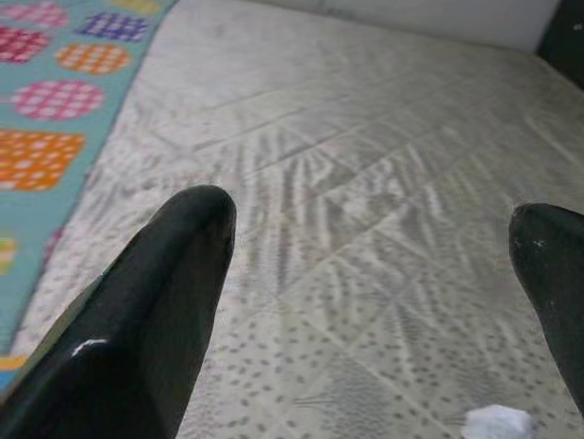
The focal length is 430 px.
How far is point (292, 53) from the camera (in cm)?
106.2
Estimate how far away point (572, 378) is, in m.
0.08
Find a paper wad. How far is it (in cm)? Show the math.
Position in the image: (497, 426)
Endpoints: (463, 425), (533, 425)
Size in pixels = 533 − 463 = 70 px
Real size ≈ 6.8 cm
Distance = focal length × real size / size in pixels = 430 × 6.8 / 70 = 41.8 cm
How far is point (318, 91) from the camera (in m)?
0.93
